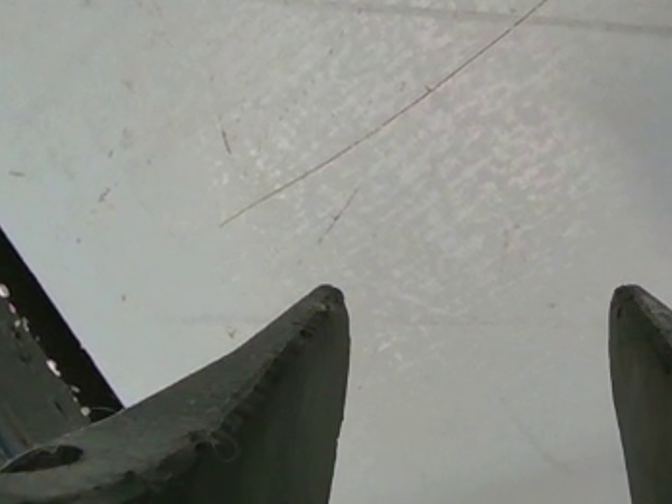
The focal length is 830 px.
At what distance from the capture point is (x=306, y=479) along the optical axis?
11.7cm

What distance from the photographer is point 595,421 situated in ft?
0.674

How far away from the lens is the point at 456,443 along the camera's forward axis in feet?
0.772

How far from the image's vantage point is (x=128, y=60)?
24.6 cm

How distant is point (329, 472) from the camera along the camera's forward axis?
0.438 ft

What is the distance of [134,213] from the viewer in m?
0.271

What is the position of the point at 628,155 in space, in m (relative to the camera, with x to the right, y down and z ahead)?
(0.063, -0.021, 0.173)

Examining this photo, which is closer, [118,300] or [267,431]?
[267,431]

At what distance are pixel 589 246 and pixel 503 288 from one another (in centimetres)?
2.7

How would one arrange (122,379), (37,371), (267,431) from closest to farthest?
(267,431)
(122,379)
(37,371)

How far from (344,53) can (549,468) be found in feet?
0.397

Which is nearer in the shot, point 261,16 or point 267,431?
point 267,431

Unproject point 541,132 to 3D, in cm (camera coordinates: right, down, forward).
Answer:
(4.6, -2.7, 18.2)

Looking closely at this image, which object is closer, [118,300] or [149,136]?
[149,136]

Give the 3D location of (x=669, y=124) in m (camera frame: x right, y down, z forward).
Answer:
(0.070, -0.027, 0.165)

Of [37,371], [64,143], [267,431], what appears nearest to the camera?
[267,431]

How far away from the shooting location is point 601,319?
0.193 m

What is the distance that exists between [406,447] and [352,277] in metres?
0.055

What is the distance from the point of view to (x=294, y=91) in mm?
217

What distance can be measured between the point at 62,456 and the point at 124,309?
217mm

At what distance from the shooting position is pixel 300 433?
115 millimetres

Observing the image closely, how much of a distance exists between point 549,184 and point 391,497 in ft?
0.394
